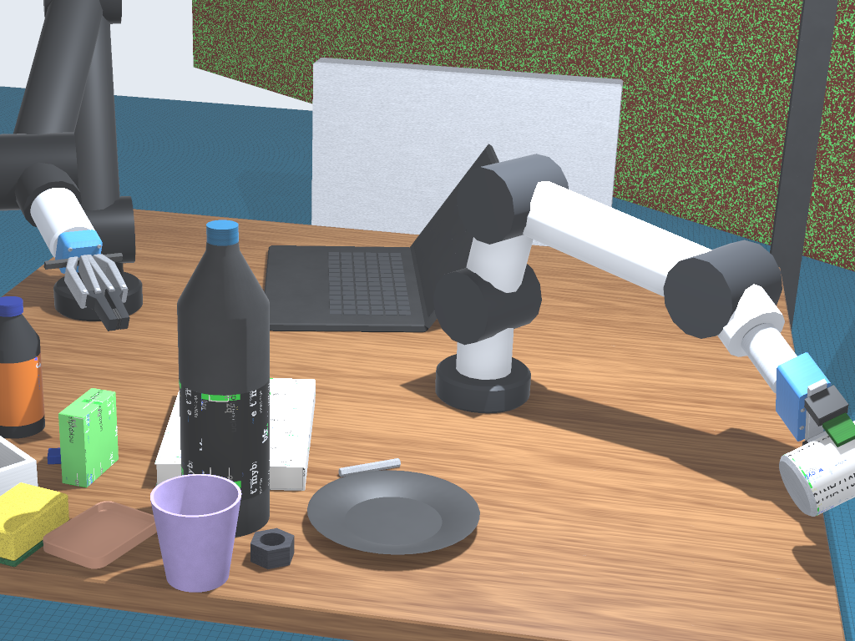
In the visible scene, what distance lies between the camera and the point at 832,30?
241.3 cm

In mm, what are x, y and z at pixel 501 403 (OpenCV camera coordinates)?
(88, 99, 1726)

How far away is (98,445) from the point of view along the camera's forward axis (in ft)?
5.03

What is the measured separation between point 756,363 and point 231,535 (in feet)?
1.87

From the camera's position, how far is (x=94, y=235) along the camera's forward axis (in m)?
1.65

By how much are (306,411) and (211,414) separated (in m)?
0.28

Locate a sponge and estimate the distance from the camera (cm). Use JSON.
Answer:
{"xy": [28, 520], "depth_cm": 137.9}

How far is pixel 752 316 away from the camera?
150.6 centimetres

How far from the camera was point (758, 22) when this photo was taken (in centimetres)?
443.3

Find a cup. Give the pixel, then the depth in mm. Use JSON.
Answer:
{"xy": [198, 537], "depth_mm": 1310}

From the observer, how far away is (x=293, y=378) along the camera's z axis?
1805mm

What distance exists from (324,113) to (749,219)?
5.946ft

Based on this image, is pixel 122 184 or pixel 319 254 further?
pixel 122 184

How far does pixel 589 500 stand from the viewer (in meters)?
1.54

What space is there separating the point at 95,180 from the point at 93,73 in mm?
142

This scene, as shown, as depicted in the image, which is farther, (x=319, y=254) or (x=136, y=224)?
(x=136, y=224)

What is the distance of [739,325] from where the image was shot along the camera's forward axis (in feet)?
4.95

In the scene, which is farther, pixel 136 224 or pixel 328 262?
pixel 136 224

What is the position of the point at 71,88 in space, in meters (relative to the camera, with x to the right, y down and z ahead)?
(-0.442, -0.289, 1.800)
